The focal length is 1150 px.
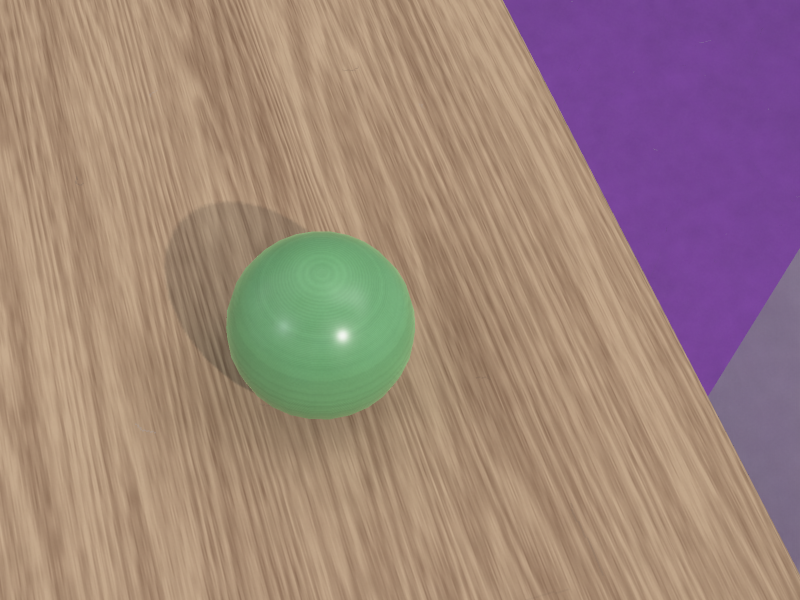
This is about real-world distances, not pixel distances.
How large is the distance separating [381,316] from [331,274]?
1.9 cm

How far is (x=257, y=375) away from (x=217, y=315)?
56 millimetres

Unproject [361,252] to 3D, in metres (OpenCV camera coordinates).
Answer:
(-0.011, -0.014, 0.335)

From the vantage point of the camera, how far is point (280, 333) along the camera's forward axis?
322mm

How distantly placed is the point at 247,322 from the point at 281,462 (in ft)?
0.168

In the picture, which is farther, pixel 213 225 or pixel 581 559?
pixel 213 225

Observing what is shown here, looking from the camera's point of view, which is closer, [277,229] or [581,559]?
[581,559]

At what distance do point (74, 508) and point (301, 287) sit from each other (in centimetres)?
9.7

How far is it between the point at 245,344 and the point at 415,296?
0.080 metres

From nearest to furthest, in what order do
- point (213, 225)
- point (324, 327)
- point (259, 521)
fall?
point (324, 327)
point (259, 521)
point (213, 225)

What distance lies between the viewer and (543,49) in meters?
1.452

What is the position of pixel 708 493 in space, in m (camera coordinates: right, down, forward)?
(0.096, 0.060, 0.358)

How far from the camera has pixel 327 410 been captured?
1.097 ft

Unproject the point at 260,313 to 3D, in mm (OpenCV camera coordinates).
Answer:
(-39, 4, 325)

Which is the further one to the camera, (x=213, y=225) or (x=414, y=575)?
(x=213, y=225)

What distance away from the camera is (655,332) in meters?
0.389

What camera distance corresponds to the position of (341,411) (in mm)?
337

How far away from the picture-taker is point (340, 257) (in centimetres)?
32.9

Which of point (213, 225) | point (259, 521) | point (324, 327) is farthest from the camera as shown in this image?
point (213, 225)

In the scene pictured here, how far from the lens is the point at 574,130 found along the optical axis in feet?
4.536

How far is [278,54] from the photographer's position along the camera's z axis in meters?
0.446

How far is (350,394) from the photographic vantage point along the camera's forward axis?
13.00 inches

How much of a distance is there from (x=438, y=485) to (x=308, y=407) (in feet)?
0.166
